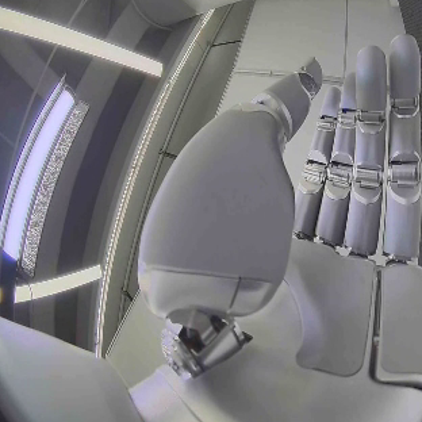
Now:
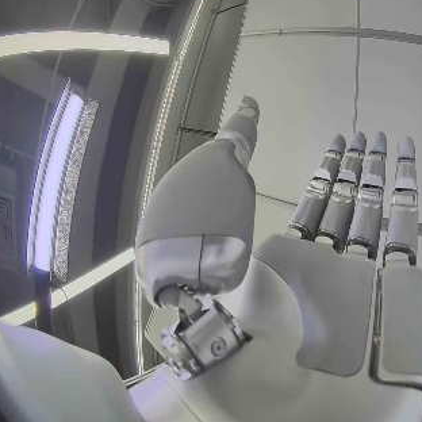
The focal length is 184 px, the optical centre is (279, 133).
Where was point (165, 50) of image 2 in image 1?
[157, 71]
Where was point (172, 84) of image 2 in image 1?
[160, 106]
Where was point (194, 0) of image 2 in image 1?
[191, 29]
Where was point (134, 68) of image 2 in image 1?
[124, 83]
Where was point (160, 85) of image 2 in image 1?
[148, 105]
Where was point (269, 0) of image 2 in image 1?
[263, 42]
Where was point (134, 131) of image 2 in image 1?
[116, 145]
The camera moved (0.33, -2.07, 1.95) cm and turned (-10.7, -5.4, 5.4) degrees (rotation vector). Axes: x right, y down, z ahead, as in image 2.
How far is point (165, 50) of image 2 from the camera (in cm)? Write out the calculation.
Match in image 1: (157, 71)
Lens distortion: too large to triangulate
Depth ~ 136.5 cm
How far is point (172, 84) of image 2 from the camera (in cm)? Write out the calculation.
Match in image 1: (160, 106)
Lens distortion: too large to triangulate
Depth ~ 150.0 cm
